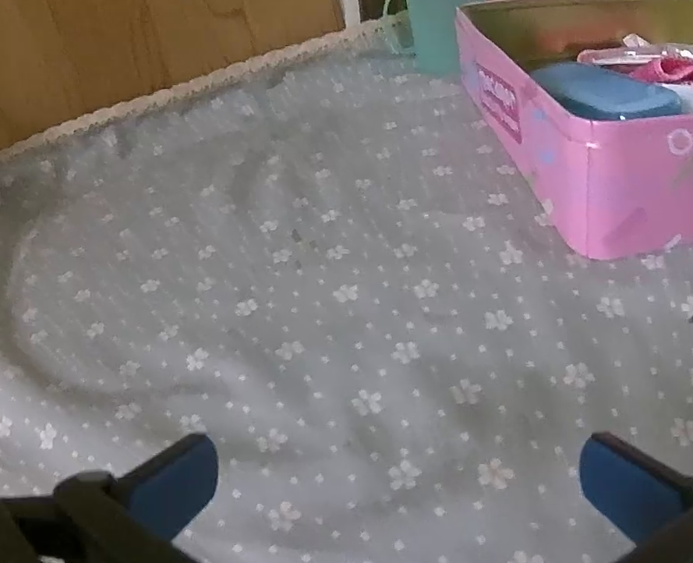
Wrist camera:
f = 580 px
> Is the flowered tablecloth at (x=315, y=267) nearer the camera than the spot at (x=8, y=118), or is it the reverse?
The flowered tablecloth at (x=315, y=267)
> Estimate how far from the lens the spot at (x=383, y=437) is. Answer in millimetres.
Roughly 203 millimetres
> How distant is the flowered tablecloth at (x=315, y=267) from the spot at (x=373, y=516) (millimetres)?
Roughly 146 millimetres
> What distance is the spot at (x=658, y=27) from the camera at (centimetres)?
Roughly 45.5 centimetres
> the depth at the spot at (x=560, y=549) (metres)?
Roughly 0.153 metres
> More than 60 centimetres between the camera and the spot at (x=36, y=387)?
No
